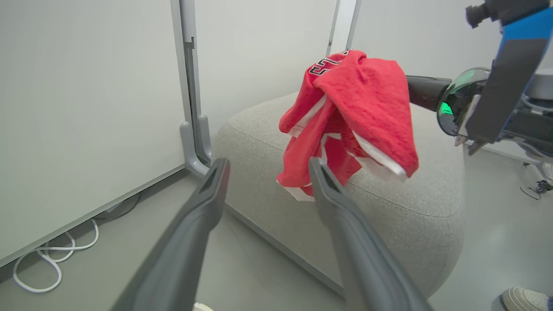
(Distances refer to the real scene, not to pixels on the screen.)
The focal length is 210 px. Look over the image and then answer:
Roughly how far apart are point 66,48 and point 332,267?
692 millimetres

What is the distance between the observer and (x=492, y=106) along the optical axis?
0.13 metres

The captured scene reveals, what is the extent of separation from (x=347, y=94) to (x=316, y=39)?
4.102 ft

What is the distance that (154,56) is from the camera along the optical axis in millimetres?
557

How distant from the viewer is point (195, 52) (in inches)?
25.90

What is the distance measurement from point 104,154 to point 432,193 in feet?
2.40

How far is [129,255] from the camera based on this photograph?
0.55m

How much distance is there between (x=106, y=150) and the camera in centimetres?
54.2

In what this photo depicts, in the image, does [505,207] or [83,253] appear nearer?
[83,253]

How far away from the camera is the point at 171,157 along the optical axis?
72.7 cm

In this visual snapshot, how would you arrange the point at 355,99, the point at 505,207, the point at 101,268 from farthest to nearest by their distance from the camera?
the point at 505,207
the point at 101,268
the point at 355,99

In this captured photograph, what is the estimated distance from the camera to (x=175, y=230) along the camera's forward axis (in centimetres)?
6.8

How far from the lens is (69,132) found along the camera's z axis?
18.19 inches

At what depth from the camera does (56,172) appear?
466 mm

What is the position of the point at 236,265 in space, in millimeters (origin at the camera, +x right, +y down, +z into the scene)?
(-103, 310, 554)

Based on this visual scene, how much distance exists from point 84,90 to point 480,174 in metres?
1.55

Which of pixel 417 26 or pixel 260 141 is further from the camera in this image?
pixel 417 26

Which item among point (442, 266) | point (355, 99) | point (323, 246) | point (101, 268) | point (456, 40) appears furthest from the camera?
point (456, 40)

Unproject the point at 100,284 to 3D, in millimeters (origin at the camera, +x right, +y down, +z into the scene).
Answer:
(-416, 326, 478)

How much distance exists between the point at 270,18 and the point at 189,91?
0.47m

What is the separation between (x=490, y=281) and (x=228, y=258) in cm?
72.0

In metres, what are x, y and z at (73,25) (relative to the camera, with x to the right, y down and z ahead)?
(-0.408, -0.249, 0.403)

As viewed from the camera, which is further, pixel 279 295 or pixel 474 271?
pixel 474 271
